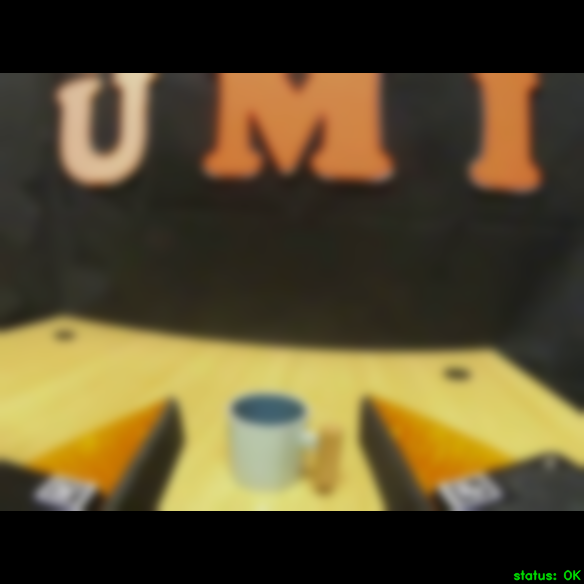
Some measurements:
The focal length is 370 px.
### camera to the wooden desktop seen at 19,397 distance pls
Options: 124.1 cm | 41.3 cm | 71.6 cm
41.3 cm

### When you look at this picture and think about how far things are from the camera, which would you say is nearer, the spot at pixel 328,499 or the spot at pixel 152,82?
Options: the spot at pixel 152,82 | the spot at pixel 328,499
the spot at pixel 328,499

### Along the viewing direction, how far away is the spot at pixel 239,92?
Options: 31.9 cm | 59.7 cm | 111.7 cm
59.7 cm

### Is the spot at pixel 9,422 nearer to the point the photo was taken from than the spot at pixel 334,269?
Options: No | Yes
Yes

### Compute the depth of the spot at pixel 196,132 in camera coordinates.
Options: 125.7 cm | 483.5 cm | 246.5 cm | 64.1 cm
64.1 cm

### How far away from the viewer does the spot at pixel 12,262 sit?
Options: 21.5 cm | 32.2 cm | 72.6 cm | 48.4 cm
72.6 cm

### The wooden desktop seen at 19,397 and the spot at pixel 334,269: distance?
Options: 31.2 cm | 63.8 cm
63.8 cm

